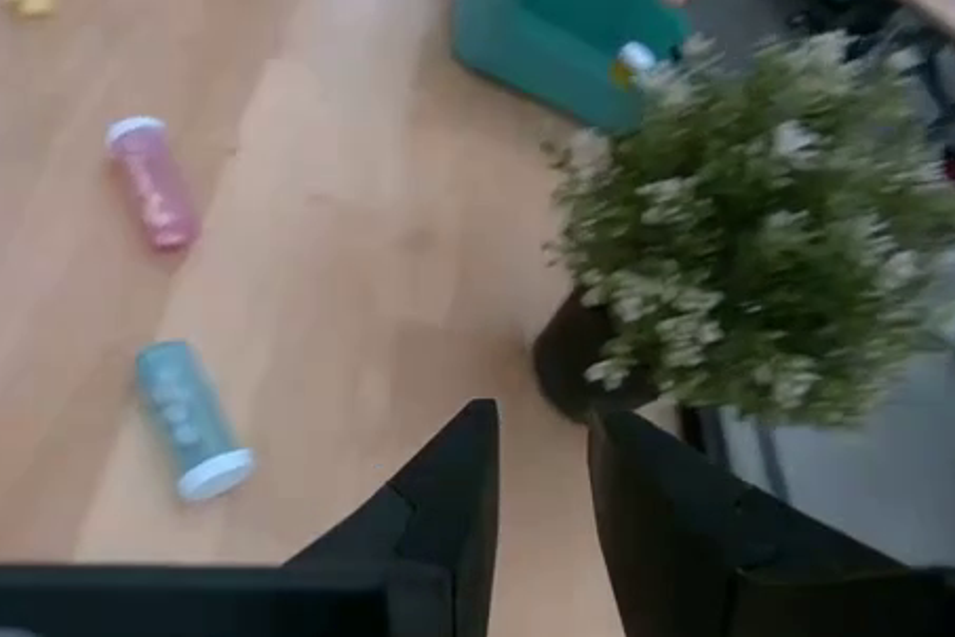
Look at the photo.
Hand cam up/down from the gripper axis for the pink bottle located at (138, 136): up
fingertips → the plant located at (770, 218) (centimetres): 17.6
the pink bottle located at (138, 136) ahead of fingertips along the tool axis (centimetres): 23.2
